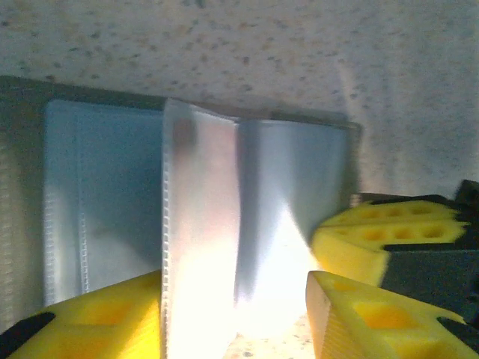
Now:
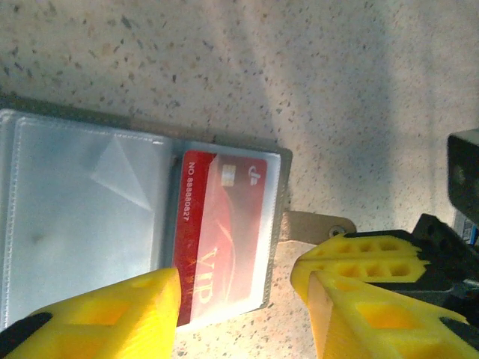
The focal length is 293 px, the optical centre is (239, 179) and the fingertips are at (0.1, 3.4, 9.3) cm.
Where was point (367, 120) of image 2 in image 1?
[451, 107]
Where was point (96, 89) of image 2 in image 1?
[170, 72]
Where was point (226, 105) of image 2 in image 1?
[298, 90]
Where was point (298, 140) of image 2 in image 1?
[374, 128]
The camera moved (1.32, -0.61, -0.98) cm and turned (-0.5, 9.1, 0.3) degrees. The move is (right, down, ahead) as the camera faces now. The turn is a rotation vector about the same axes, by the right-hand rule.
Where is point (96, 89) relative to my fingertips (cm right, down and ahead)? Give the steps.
Match in image 1: (170, 72)
Lens distortion: small
Corrected for the turn = (170, 72) rotated by (0.5, -9.1, -0.3) degrees = (118, 64)
Parallax in y = 64 - 89 = -25 px
Pixels from centre = 64 - 179 = -115 px
Depth = (focal length · move down - pixels from centre · move ahead) / parallax = (293 · (-0.61) - (-115) · (-0.98)) / (-25) = (-178.73 - 112.7) / (-25) = -291.43 / (-25) = 11.7 cm
Right of the camera = (x - centre x) · depth / focal length = (96 - 239) · 11.7 / 293 = -5.7 cm
Down from the camera = (y - centre y) · depth / focal length = (89 - 179) · 11.7 / 293 = -3.6 cm
From the fingertips = (right, down, depth) - fingertips = (-5.7, -3.6, 11.7) - (0.1, 3.4, 9.3) = (-5.8, -7.0, 2.4) cm
Between the fingers? no
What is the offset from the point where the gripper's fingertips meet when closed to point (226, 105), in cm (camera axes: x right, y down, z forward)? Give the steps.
Match in image 1: (298, 90)
Lens distortion: small
Corrected for the turn = (298, 90) rotated by (0.5, -9.1, -0.3) degrees = (250, 89)
Parallax in x = 250 - 226 = 24 px
Pixels from centre = 250 - 239 = 11 px
Depth = (focal length · move right - pixels from centre · move ahead) / parallax = (293 · 1.32 - 11 · (-0.98)) / 24 = (386.76 - (-10.78)) / 24 = 397.54 / 24 = 16.6 cm
Right of the camera = (x - centre x) · depth / focal length = (226 - 239) · 16.6 / 293 = -0.7 cm
Down from the camera = (y - centre y) · depth / focal length = (105 - 179) · 16.6 / 293 = -4.2 cm
From the fingertips = (right, down, depth) - fingertips = (-0.7, -4.2, 16.6) - (0.1, 3.4, 9.3) = (-0.8, -7.6, 7.3) cm
Between the fingers? no
